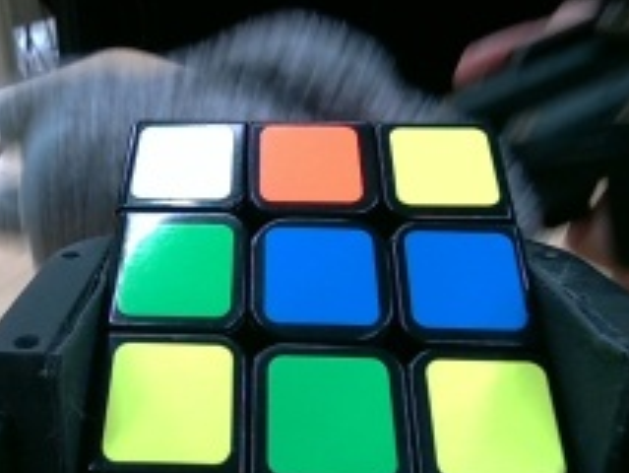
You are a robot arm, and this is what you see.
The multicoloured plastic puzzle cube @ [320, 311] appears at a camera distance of 3.3 inches.
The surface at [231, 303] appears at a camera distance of 3.3 inches.
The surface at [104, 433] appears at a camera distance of 2.9 inches.
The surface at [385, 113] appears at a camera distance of 5.7 inches.
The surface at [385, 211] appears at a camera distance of 3.6 inches.
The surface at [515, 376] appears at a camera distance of 3.1 inches.
